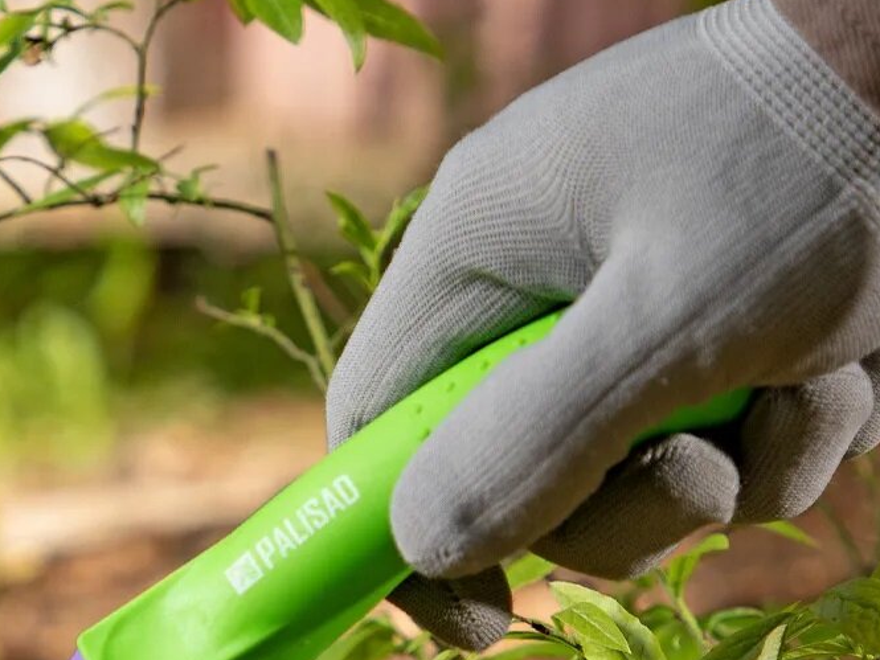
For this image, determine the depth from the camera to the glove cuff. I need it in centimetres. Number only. 71
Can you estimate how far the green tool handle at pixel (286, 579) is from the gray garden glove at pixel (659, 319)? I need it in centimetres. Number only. 10
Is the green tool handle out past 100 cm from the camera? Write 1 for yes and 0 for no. 0
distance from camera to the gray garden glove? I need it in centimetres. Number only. 71
